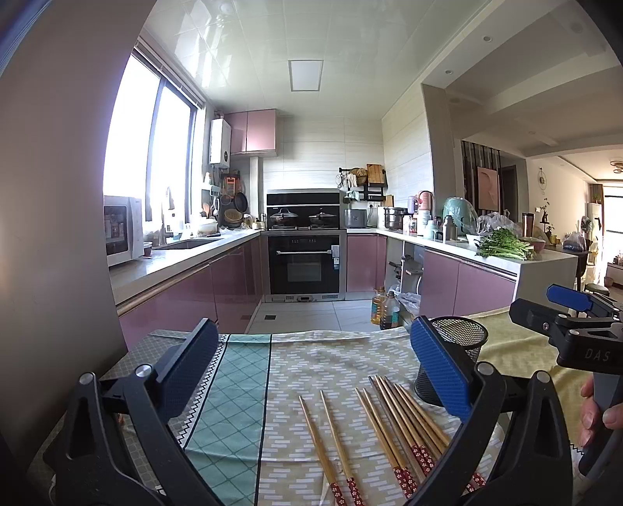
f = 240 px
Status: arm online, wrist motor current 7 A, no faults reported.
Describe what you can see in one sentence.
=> Chopsticks with red patterned ends lie on a cloth-covered table beside a black mesh holder, with a kitchen with pink cabinets behind.
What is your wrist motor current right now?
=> 7 A
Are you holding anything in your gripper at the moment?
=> No, nothing is held.
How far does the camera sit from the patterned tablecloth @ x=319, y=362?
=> 1.2 feet
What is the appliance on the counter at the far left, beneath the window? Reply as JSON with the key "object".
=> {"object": "microwave"}
